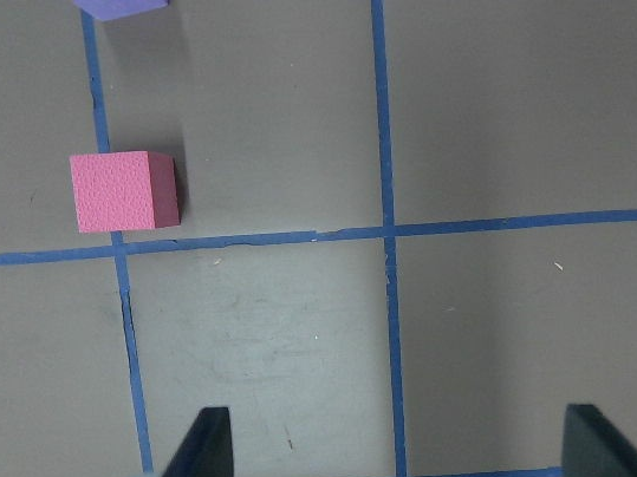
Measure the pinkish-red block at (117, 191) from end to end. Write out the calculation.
True size ≈ 7.8 cm
Endpoints: (74, 194), (176, 188)
Size in the image = √((176 - 74)² + (194 - 188)²) = 102 px
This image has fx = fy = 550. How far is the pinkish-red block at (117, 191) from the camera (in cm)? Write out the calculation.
Distance = focal length · true size / size in the image = 550 · 7.8 / 102 = 42.1 cm
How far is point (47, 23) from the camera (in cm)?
45.6
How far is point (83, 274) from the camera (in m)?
0.493
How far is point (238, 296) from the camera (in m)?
0.495
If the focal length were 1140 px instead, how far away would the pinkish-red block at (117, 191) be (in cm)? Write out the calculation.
Distance = focal length · true size / size in the image = 1140 · 7.8 / 102 = 87.2 cm
